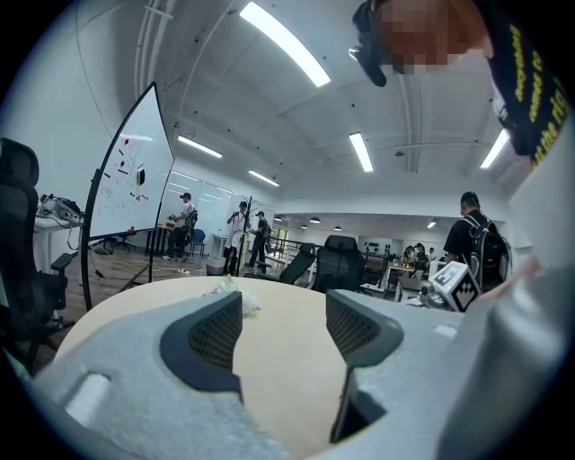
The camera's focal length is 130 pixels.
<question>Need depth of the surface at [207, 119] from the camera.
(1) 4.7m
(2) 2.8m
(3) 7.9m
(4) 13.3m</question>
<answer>(2) 2.8m</answer>
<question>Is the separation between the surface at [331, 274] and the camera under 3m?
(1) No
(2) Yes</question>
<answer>(2) Yes</answer>
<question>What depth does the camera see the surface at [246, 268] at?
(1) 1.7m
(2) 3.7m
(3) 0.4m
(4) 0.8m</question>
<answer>(2) 3.7m</answer>
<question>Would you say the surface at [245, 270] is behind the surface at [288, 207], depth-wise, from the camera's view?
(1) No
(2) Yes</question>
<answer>(1) No</answer>
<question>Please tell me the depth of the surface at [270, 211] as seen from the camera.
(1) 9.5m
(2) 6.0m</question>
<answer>(2) 6.0m</answer>
